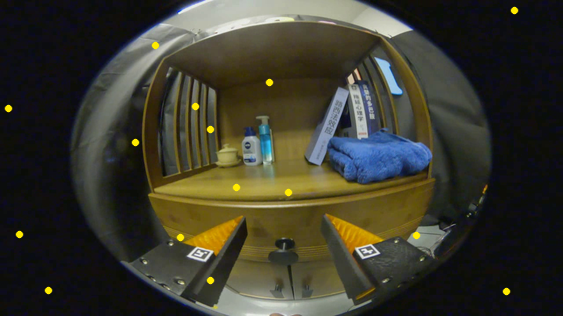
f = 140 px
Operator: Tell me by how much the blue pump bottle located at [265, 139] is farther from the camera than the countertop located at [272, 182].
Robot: Approximately 0.20 meters.
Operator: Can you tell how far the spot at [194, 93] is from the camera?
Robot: Approximately 0.34 meters.
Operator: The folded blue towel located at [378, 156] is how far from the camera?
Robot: Approximately 0.17 meters.
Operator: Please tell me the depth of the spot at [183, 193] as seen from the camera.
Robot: Approximately 0.20 meters.
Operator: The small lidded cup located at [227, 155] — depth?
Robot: Approximately 0.43 meters.
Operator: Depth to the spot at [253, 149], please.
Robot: Approximately 0.43 meters.
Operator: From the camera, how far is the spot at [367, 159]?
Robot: Approximately 0.17 meters.
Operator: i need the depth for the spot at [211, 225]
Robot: Approximately 0.18 meters.
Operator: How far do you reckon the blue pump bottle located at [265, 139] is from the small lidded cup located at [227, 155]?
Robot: Approximately 0.13 meters.
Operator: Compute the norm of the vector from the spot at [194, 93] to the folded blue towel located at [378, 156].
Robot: Approximately 0.52 meters.
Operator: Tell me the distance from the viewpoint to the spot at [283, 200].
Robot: Approximately 0.18 meters.
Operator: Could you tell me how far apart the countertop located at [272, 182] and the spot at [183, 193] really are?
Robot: Approximately 0.16 meters.
